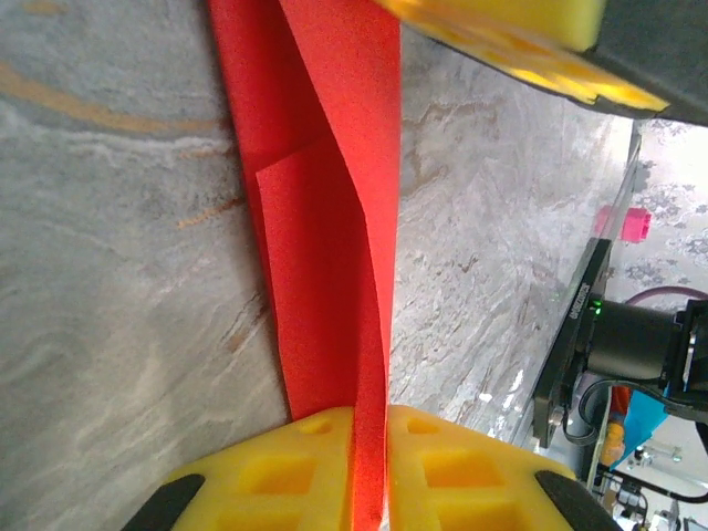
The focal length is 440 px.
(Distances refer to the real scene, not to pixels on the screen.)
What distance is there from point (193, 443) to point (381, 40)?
75 mm

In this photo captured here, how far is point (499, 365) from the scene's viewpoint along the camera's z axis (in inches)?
8.06

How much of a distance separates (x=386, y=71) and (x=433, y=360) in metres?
0.091

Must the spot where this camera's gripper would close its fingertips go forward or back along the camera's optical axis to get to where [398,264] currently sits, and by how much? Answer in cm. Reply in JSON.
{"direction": "forward", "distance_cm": 1.8}

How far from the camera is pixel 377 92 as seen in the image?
0.077 meters

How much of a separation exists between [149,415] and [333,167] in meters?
0.047

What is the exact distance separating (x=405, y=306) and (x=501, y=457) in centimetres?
5.5

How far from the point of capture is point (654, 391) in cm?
31.0

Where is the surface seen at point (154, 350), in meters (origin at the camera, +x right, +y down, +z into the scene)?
(-0.029, 0.012, 0.060)

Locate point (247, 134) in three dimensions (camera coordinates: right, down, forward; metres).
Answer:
(-0.016, -0.019, 0.064)

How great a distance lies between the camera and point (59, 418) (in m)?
0.052

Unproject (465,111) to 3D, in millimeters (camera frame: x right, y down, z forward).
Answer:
(30, -45, 125)

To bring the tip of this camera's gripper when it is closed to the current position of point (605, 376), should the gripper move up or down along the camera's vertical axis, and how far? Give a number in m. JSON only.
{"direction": "down", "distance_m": 0.051}

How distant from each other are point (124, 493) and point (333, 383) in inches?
1.51

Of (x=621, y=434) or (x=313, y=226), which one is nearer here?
(x=313, y=226)

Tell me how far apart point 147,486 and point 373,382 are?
0.042m

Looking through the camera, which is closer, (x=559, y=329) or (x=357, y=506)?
(x=357, y=506)

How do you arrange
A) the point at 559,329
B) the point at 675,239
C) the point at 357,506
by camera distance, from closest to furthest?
the point at 357,506, the point at 559,329, the point at 675,239

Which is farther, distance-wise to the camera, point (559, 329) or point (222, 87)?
point (559, 329)

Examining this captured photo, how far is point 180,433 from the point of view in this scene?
67mm

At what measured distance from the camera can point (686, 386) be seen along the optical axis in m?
0.293

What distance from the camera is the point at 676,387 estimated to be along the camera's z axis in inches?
11.75

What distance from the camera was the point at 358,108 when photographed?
0.074 m

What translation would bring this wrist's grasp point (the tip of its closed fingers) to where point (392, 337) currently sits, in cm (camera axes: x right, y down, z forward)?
(0.7, -1.6, 2.2)

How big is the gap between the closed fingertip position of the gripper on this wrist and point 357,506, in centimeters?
1.5

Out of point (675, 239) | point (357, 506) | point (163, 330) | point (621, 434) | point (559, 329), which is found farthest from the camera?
point (621, 434)

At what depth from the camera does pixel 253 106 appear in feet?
0.206
